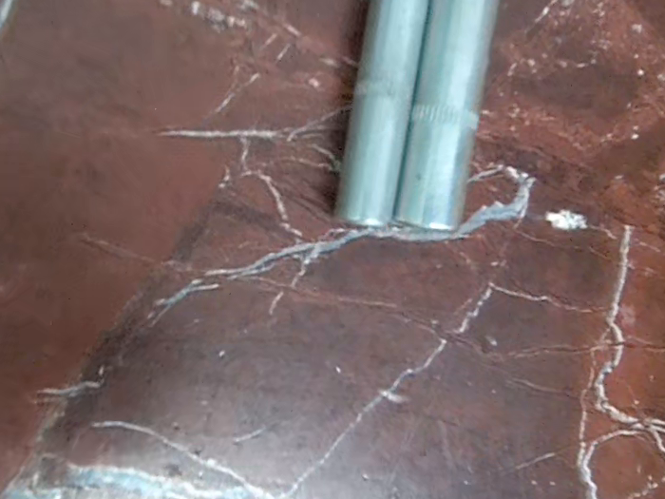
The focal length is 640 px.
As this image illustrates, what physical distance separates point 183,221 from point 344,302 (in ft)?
0.13

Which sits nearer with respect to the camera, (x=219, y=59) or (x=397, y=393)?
(x=219, y=59)

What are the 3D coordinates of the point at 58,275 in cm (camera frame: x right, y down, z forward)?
(-5.5, 0.5, 11.9)

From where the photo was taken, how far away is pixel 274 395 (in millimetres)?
141

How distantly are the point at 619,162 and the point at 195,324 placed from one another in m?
0.11

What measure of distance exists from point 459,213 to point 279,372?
1.94 inches

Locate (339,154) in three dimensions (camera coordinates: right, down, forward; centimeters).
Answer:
(0.0, -1.9, 14.2)

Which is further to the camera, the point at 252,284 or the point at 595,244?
the point at 595,244

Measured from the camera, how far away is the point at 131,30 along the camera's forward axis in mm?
120

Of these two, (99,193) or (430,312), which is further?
(430,312)

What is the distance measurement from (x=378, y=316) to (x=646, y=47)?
0.09m

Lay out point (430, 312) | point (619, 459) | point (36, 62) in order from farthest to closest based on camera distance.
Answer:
point (619, 459), point (430, 312), point (36, 62)

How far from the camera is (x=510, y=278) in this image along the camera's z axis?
0.542 feet

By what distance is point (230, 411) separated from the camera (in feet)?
0.45

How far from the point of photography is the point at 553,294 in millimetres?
171

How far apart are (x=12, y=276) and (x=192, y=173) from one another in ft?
0.13

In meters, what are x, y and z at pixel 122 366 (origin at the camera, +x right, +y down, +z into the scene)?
(-0.044, 0.023, 0.126)

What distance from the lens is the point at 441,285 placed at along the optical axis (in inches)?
6.18

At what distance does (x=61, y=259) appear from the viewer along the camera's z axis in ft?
0.39

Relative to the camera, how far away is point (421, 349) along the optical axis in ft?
0.51

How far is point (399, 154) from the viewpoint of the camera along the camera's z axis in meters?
0.14

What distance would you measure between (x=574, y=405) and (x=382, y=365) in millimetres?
56

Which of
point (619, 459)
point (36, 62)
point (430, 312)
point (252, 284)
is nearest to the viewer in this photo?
point (36, 62)
